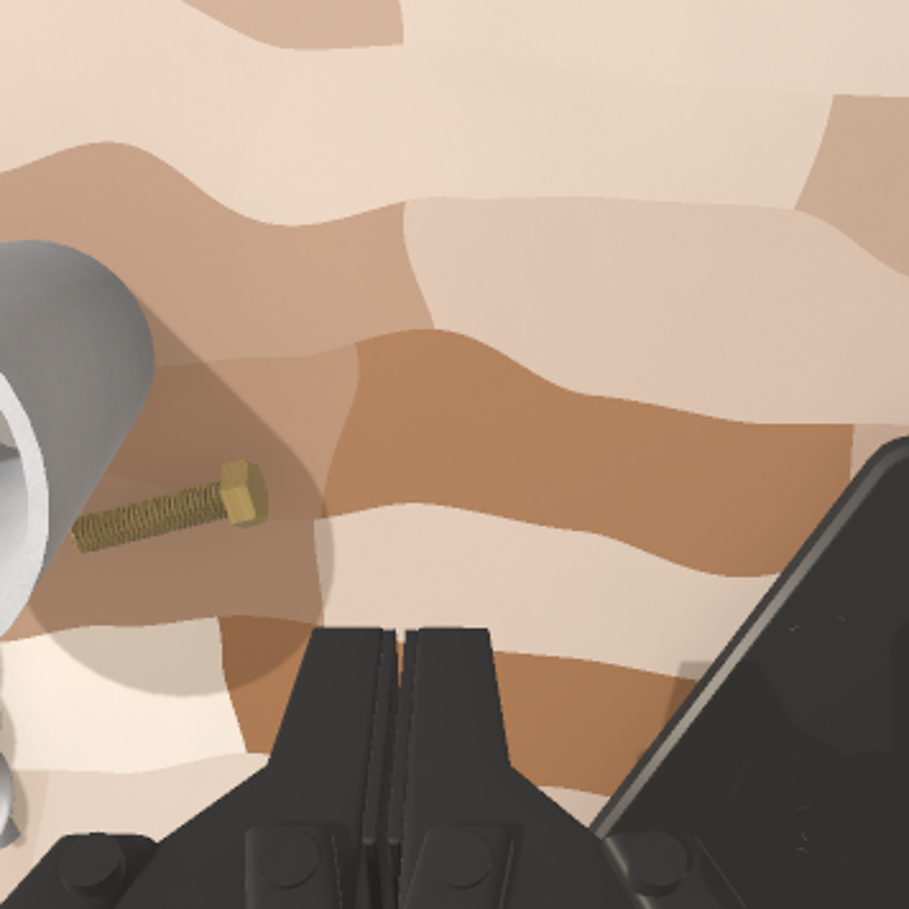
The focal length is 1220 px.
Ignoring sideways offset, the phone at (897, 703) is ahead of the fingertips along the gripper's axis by 0.084 m.
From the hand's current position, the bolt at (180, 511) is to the left.
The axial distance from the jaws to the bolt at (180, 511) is 0.104 m.
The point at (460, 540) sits 0.136 m from the gripper's fingertips.
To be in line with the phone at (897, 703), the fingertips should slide 0.091 m to the right.
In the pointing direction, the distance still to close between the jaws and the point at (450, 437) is 0.115 m.
